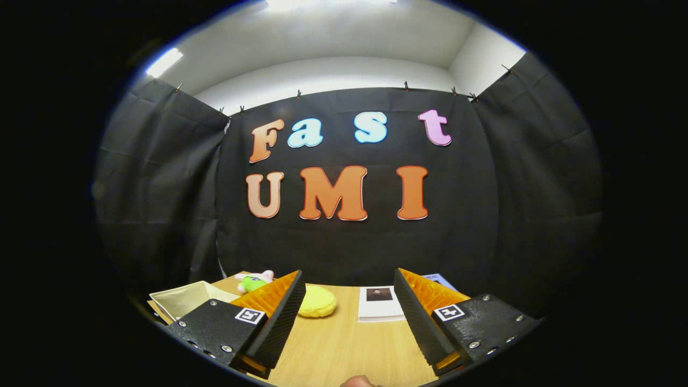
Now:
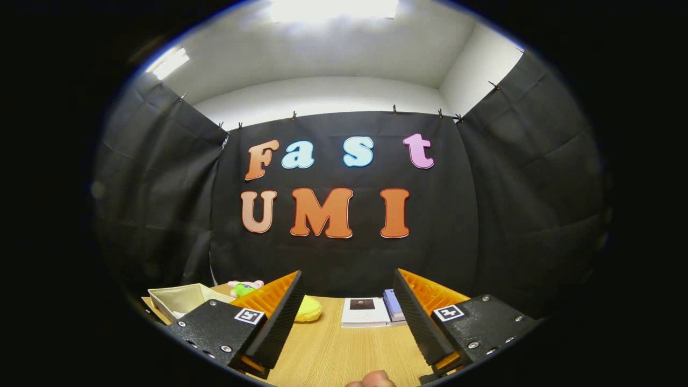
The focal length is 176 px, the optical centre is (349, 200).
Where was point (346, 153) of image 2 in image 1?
[357, 129]
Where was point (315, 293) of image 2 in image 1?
[329, 281]
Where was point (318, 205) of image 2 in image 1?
[329, 185]
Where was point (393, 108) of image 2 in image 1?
[405, 85]
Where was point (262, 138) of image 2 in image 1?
[265, 119]
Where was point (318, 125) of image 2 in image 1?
[325, 102]
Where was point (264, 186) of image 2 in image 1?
[270, 168]
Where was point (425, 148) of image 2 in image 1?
[442, 125]
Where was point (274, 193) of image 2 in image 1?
[281, 175]
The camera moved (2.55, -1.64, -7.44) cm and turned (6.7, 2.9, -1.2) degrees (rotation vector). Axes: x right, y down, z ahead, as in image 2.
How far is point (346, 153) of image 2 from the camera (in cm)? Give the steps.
In image 1: (357, 129)
Lens distortion: too large to triangulate
Depth by eye ≈ 102.0 cm
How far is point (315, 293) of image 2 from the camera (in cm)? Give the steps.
In image 1: (329, 281)
Lens distortion: too large to triangulate
Depth by eye ≈ 84.7 cm
